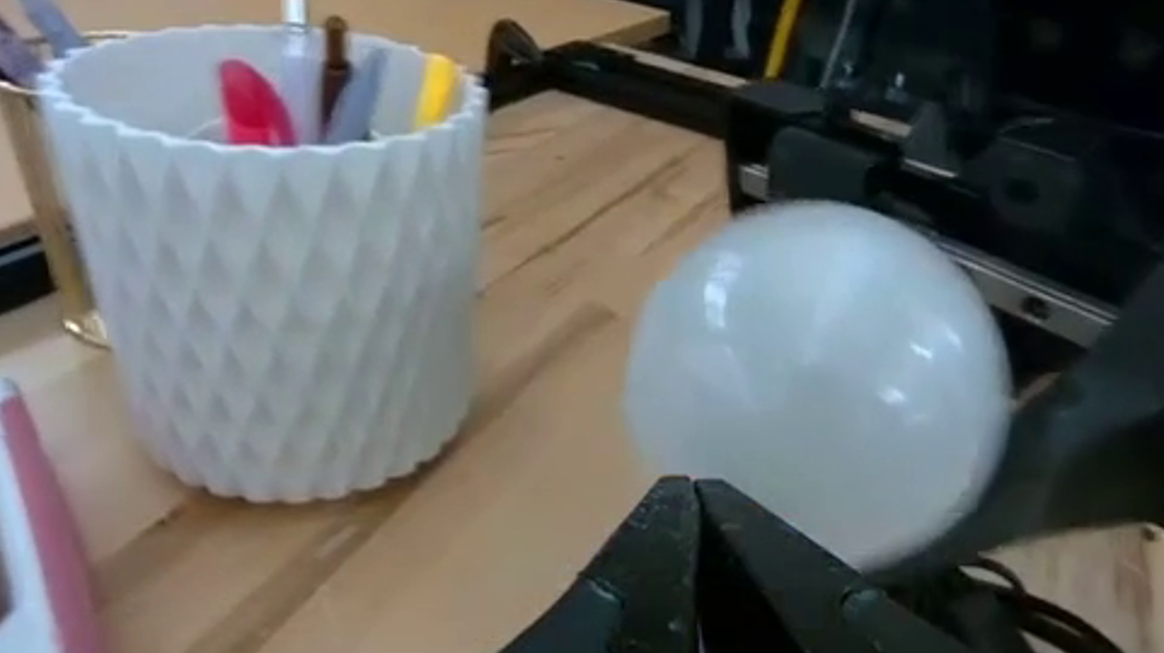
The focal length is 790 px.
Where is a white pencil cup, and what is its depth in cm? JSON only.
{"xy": [264, 247], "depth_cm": 19.6}
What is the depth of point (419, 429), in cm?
25.8
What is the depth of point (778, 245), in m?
0.14
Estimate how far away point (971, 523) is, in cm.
13.9
